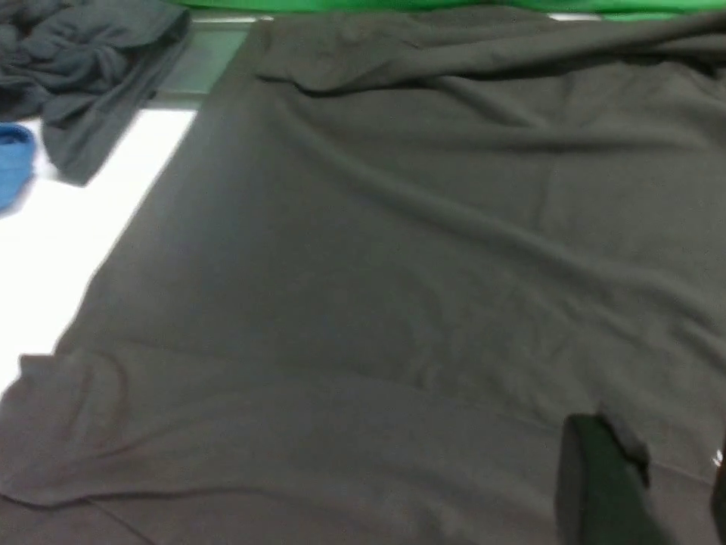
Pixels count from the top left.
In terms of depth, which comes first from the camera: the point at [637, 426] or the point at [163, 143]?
point at [637, 426]
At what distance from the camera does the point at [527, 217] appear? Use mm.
472
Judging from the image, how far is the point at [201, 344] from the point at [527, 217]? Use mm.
245
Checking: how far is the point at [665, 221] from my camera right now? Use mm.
441
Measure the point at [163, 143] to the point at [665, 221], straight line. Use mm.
425
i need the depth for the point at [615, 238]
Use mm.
444
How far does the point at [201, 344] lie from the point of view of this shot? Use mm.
491
